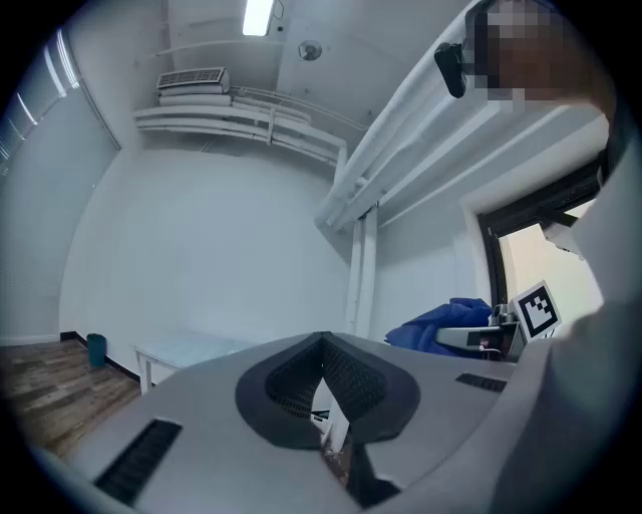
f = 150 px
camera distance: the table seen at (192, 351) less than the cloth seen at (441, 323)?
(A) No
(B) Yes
(A) No
